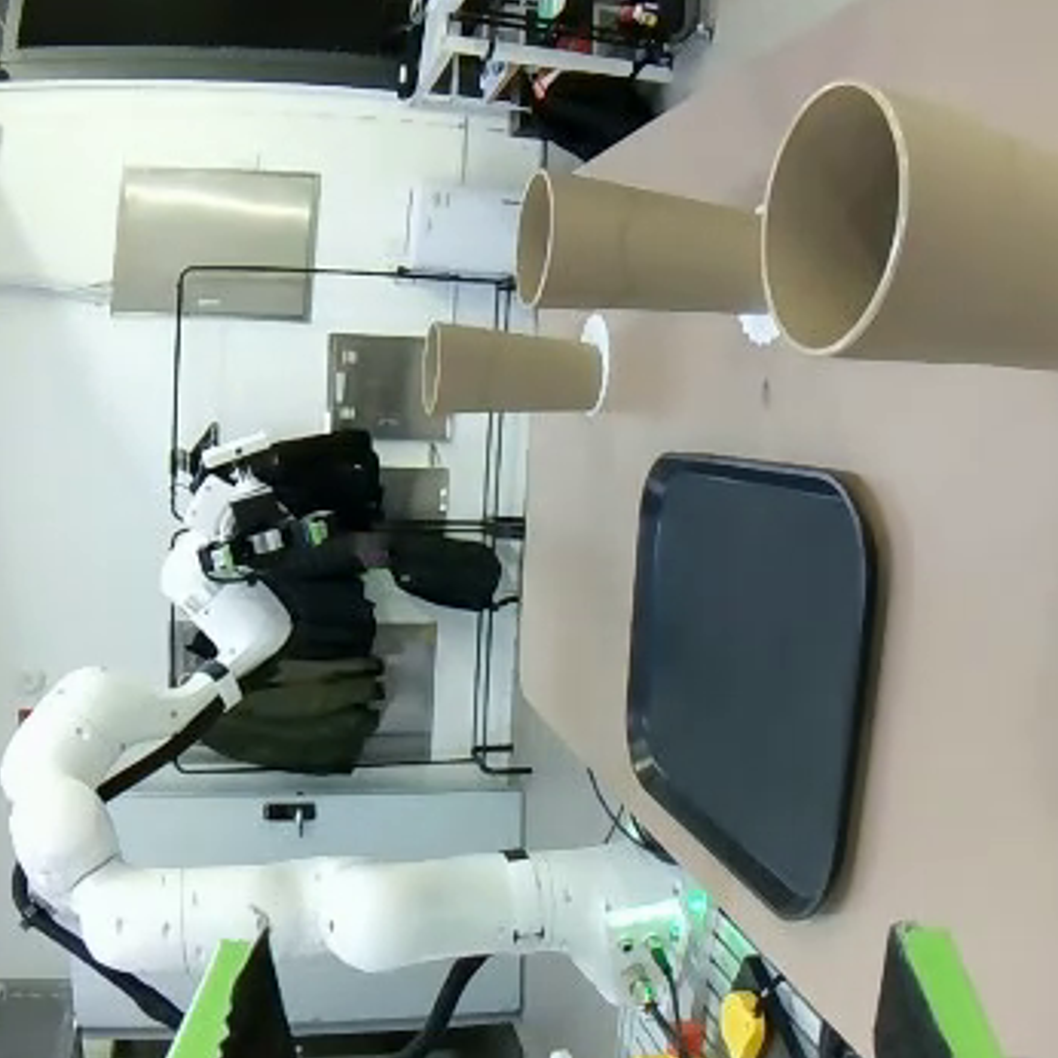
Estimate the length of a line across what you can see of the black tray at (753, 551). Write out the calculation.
Actual size ~ 26.6 cm
Edge pixels: (735, 872), (766, 466)
Size in the image = sqrt((766 - 735)**2 + (872 - 466)**2) = 407 px
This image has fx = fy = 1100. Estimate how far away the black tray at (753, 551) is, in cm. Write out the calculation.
Depth = focal length * actual size / size in the image = 1100 * 26.6 / 407 = 71.9 cm
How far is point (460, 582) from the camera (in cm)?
427.6
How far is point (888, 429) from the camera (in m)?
0.554
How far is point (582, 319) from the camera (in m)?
1.055
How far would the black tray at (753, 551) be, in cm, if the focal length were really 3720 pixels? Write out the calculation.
Depth = focal length * actual size / size in the image = 3720 * 26.6 / 407 = 243.1 cm
